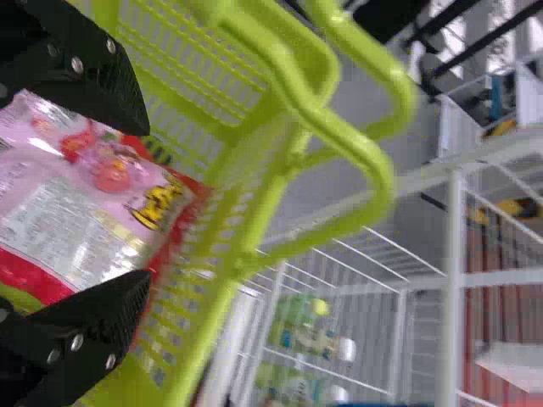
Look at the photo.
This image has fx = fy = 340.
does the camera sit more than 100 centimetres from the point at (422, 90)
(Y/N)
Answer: Y.
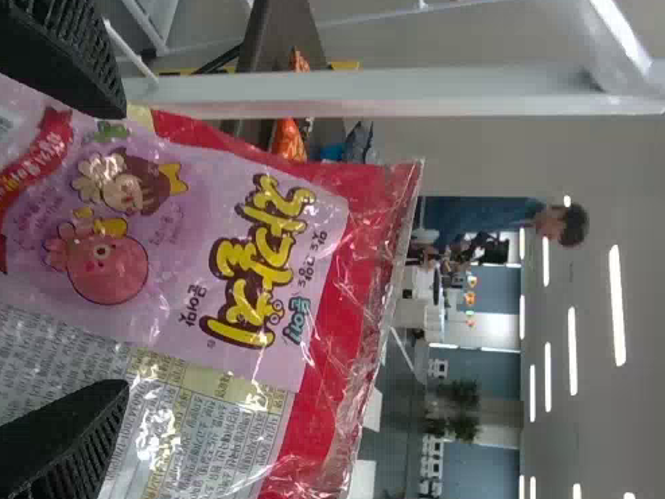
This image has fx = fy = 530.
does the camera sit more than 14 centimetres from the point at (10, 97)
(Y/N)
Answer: Y.
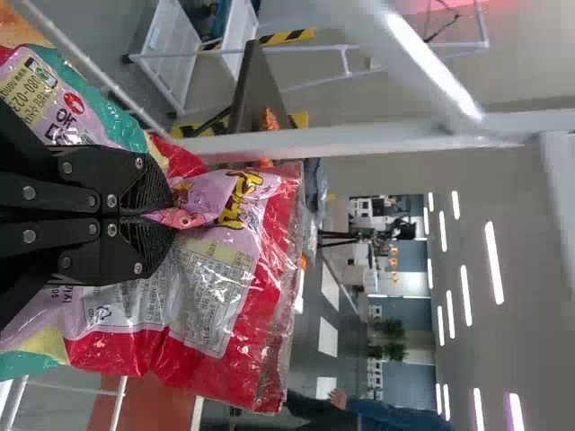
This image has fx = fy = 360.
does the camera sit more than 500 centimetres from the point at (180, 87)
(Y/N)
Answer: N.
